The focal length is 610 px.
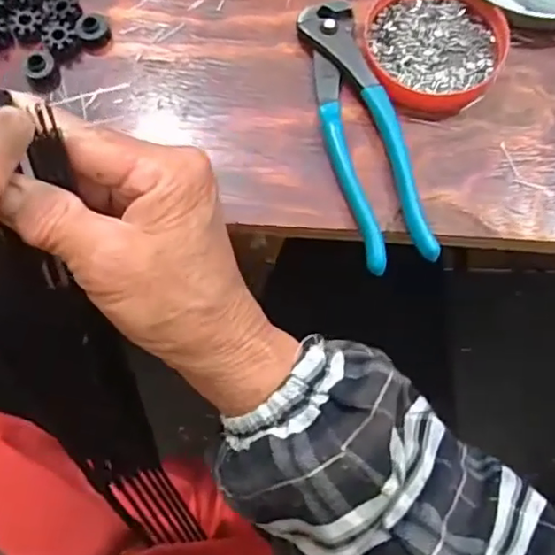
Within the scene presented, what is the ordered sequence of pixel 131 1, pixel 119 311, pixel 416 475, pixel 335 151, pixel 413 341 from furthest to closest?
pixel 413 341 > pixel 131 1 > pixel 335 151 > pixel 416 475 > pixel 119 311

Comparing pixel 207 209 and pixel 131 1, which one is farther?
pixel 131 1

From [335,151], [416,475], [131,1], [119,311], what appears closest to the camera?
[119,311]

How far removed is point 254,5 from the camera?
369 mm

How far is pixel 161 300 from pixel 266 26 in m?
0.211

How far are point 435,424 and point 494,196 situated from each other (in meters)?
0.130

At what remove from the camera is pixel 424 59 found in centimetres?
34.8

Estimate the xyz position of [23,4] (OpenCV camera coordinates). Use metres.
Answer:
(-0.149, -0.160, 0.356)

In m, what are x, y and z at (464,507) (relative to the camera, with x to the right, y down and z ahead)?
(0.080, 0.099, 0.261)

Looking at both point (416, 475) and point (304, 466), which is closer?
point (304, 466)

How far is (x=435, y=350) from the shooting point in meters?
0.479

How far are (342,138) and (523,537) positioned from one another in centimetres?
21.1

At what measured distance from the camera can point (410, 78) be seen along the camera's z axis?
344 millimetres

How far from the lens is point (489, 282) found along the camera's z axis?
3.535 ft

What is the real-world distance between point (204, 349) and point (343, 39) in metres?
0.207

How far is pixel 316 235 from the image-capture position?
1.069 ft

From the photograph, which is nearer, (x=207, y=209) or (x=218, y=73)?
(x=207, y=209)

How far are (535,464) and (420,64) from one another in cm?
87.0

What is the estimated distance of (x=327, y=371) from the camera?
25.8 centimetres

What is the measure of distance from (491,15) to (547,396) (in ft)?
2.726

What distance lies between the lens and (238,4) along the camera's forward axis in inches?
14.53

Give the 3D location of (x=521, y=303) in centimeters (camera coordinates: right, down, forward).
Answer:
(42.2, 4.4, 104.6)

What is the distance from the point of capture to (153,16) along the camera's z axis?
367 millimetres
